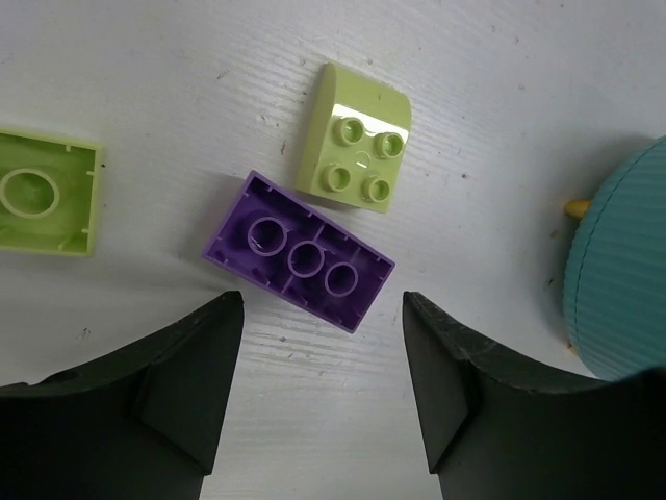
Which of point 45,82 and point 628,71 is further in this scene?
point 628,71

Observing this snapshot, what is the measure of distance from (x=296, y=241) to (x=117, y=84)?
7.4 centimetres

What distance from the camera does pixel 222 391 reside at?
4.92 inches

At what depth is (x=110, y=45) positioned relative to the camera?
122 millimetres

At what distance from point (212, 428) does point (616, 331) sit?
0.172 metres

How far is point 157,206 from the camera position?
13.7cm

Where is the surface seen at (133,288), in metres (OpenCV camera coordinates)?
(-0.070, 0.011, 0.141)

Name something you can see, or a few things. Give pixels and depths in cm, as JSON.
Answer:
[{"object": "teal dish", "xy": [619, 271], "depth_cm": 17.4}, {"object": "purple lego", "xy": [300, 251], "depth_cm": 14.2}, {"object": "yellow-green lego", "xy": [356, 141], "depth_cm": 13.6}]

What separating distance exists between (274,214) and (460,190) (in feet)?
0.303

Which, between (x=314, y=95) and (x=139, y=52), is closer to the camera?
(x=139, y=52)

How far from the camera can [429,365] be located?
0.355ft

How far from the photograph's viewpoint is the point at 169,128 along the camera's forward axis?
0.133 metres

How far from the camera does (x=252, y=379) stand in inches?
6.57

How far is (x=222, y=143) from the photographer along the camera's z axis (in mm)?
140

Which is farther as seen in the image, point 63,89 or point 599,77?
point 599,77

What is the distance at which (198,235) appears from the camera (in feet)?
0.475

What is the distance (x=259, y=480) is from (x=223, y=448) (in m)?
0.026

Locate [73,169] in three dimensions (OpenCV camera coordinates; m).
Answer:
(-0.080, -0.026, 0.122)
